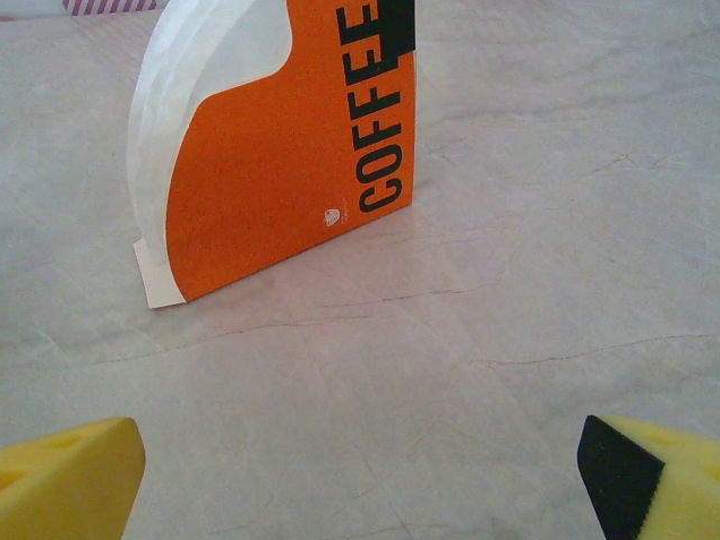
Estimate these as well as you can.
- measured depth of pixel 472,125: 254mm
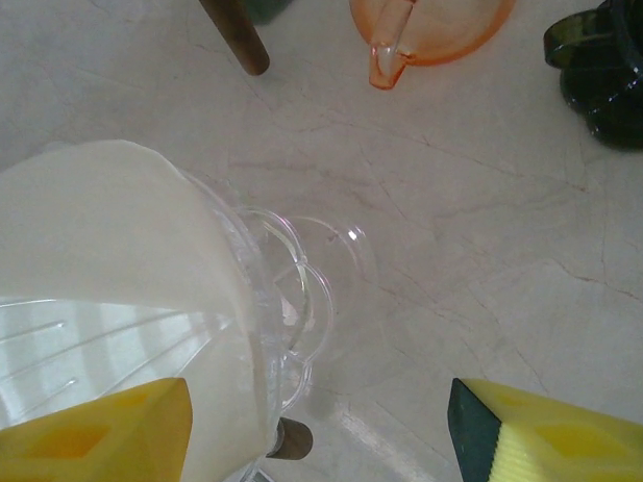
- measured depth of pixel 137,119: 324mm
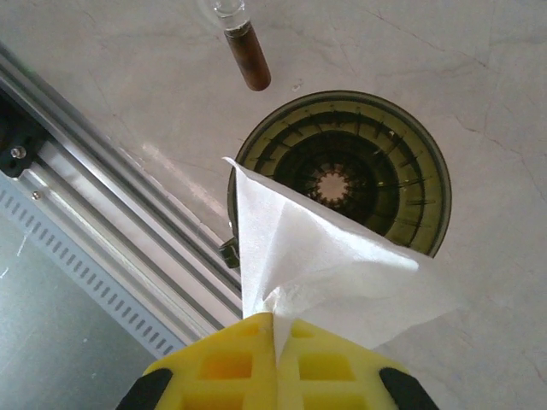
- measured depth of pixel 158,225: 360mm
